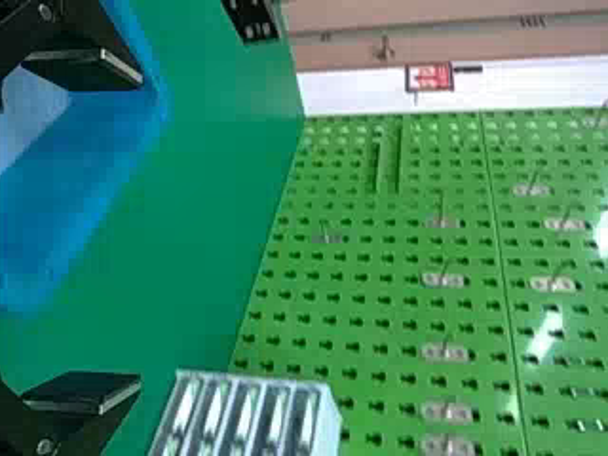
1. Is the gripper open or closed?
The gripper is open, with its two fingers spread apart.
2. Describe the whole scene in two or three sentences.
Two black gripper fingers reach in from the left over a smooth green surface with a blue area beside it. A pale ribbed object sits at the bottom. On the right is a green board full of holes, with several small hook-like fittings attached to it.
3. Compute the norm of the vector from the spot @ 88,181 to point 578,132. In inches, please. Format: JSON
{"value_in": 43.2}
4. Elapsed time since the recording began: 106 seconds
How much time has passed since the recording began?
106 seconds
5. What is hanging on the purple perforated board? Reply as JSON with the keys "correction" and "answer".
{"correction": "The perforated board is green, not purple.", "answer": "Several small hook-like fittings are attached to it."}
